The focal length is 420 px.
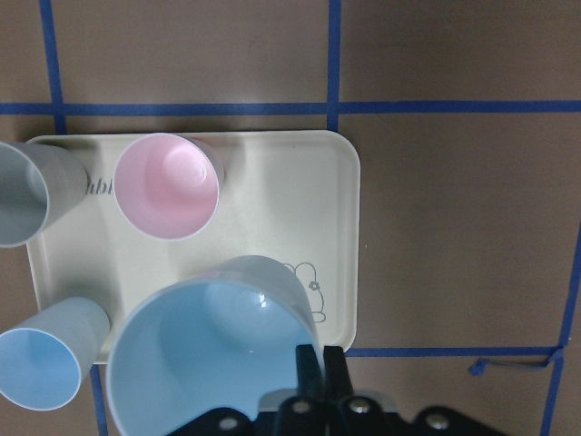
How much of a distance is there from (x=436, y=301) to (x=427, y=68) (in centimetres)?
21.7

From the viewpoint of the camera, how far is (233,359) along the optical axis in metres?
0.214

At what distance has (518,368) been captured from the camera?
43.1cm

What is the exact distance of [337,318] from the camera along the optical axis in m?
0.414

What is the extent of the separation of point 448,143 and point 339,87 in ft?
0.354

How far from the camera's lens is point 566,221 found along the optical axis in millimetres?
392

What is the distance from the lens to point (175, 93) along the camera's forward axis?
36.3 cm

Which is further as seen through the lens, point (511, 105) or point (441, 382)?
point (441, 382)

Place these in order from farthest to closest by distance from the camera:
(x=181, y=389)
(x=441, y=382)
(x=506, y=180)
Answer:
(x=441, y=382) → (x=506, y=180) → (x=181, y=389)

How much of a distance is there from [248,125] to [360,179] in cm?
11.1

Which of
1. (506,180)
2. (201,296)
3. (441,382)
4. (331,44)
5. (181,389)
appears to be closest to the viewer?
(181,389)

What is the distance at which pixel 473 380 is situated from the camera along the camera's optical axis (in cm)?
43.5

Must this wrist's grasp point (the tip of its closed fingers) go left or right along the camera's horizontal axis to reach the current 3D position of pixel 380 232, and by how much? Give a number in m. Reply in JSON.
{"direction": "right", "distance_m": 0.070}

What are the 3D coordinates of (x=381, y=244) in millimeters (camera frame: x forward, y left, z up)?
(398, -84, -24)

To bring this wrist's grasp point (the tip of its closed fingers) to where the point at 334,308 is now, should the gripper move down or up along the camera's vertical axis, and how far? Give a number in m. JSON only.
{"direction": "down", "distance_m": 0.029}

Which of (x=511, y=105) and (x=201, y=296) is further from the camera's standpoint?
(x=511, y=105)

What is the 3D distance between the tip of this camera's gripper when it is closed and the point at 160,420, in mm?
71

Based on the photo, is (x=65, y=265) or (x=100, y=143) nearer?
(x=100, y=143)

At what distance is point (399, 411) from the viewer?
44.4 centimetres

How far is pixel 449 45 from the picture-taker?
35.3 centimetres

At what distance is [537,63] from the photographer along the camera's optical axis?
356 mm

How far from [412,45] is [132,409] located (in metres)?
0.333

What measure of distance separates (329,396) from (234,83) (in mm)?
296

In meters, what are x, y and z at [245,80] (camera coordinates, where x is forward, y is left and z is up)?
(0.360, 0.040, 0.119)

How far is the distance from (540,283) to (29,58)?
1.664 feet

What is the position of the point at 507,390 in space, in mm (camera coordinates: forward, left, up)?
(437, -223, -177)

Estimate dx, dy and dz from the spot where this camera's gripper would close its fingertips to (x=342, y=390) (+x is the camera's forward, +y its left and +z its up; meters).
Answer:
(-0.035, -0.002, 0.007)
